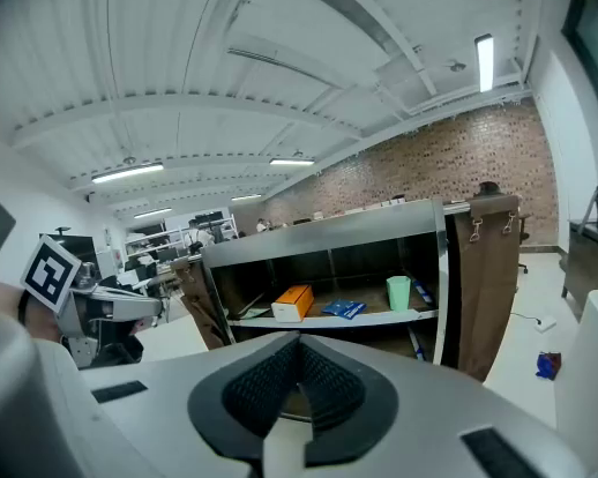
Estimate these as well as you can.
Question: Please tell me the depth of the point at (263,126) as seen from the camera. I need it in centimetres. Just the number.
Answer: 274

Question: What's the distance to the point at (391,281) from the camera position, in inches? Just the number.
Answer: 19

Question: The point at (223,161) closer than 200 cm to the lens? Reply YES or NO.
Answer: NO

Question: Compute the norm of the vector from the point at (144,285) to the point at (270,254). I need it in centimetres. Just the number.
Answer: 340

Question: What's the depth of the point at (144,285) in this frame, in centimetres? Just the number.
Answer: 245

